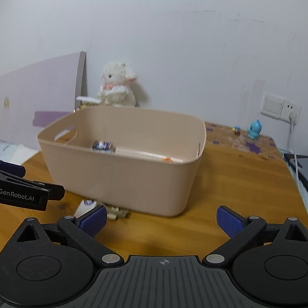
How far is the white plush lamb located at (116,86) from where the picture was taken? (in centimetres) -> ~62.8 centimetres
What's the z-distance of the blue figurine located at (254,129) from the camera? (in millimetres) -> ~566 millimetres
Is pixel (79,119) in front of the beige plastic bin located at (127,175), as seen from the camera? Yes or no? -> No
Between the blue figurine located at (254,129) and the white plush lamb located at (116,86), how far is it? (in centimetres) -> ~52.9 centimetres
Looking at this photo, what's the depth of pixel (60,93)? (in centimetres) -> ~75.8 centimetres
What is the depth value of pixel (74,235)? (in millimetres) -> ~69 millimetres
